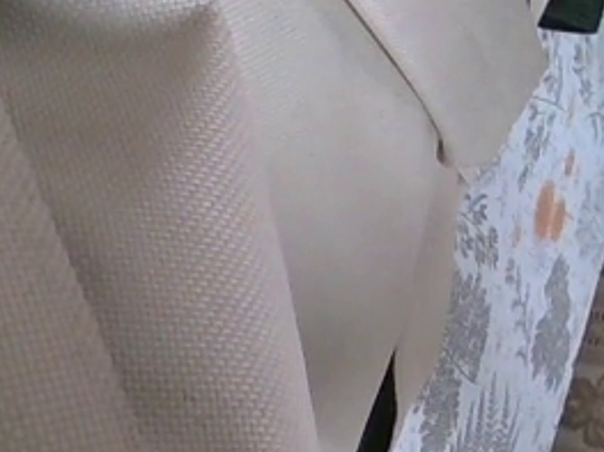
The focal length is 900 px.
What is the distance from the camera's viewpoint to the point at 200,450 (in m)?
0.088

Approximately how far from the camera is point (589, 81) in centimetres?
65.1

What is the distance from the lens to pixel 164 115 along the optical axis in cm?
10.2

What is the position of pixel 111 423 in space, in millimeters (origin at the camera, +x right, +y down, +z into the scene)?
(-16, 17, 74)

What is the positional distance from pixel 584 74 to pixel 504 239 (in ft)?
0.515

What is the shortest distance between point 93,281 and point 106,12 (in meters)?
0.034

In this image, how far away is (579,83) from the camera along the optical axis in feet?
2.060

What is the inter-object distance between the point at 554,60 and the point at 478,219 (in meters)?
0.130

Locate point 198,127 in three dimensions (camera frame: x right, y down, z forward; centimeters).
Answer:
(-1.2, -1.1, 10.1)

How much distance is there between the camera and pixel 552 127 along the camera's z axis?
1.938ft

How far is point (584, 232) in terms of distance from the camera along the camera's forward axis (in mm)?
719

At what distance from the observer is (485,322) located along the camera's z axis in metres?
0.536

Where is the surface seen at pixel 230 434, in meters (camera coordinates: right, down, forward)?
(-0.007, 0.021, 0.089)

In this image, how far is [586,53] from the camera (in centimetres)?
63.4

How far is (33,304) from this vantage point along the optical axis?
7.4 centimetres

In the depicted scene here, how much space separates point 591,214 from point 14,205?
690mm
